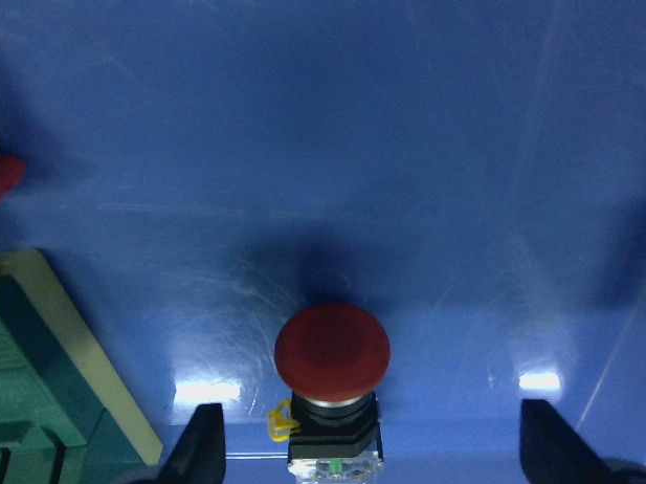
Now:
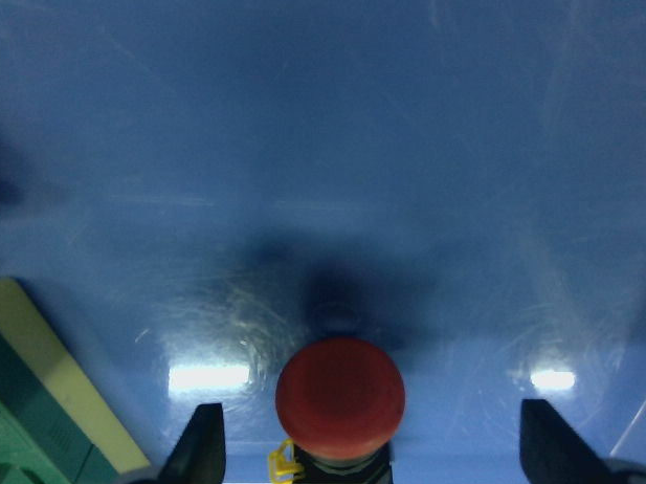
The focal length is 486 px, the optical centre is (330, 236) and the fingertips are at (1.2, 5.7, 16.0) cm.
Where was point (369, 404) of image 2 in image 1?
[358, 356]
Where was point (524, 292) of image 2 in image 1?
[498, 266]
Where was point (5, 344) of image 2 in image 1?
[31, 306]
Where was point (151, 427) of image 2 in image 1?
[156, 398]
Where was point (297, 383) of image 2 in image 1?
[294, 340]
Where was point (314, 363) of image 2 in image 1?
[309, 322]
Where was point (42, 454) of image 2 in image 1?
[61, 411]
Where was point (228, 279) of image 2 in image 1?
[231, 250]
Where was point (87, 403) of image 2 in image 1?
[99, 369]
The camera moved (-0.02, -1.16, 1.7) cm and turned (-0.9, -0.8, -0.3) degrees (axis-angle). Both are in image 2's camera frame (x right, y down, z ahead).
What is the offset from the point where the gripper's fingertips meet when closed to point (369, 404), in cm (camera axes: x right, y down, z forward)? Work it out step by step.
In image 1: (358, 356)
Lens distortion: small
With the camera's turn undone = (358, 356) rotated by (0.9, 0.8, 0.3) degrees = (364, 348)
Shift in y = 348 - 404 = -56 px
Pixels from centre = 348 - 236 = 112 px
Depth = (focal length · move down - pixels from centre · move ahead) / shift = (486 · (-1.16) - 112 · 1.7) / (-56) = (-563.76 - 190.4) / (-56) = -754.16 / (-56) = 13.5 cm
Right of the camera = (x - centre x) · depth / focal length = (369 - 330) · 13.5 / 486 = 1.1 cm
Down from the camera = (y - centre y) · depth / focal length = (404 - 236) · 13.5 / 486 = 4.7 cm
Offset = (right, down, depth) - fingertips = (1.1, 4.7, 13.5) - (1.2, 5.7, 16.0) = (-0.1, -1.0, -2.5) cm
Between the fingers? maybe
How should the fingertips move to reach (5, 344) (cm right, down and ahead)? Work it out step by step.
In image 1: (31, 306)
Lens distortion: small
With the camera's turn undone = (31, 306) rotated by (0.9, 0.8, 0.3) degrees = (41, 296)
Shift in y = 296 - 344 = -48 px
Pixels from centre = 296 - 236 = 60 px
Depth = (focal length · move down - pixels from centre · move ahead) / shift = (486 · (-1.16) - 60 · 1.7) / (-48) = (-563.76 - 102) / (-48) = -665.76 / (-48) = 13.9 cm
Right of the camera = (x - centre x) · depth / focal length = (5 - 330) · 13.9 / 486 = -9.3 cm
Down from the camera = (y - centre y) · depth / focal length = (344 - 236) · 13.9 / 486 = 3.1 cm
Offset = (right, down, depth) - fingertips = (-9.3, 3.1, 13.9) - (1.2, 5.7, 16.0) = (-10.5, -2.6, -2.1) cm
Between the fingers? no
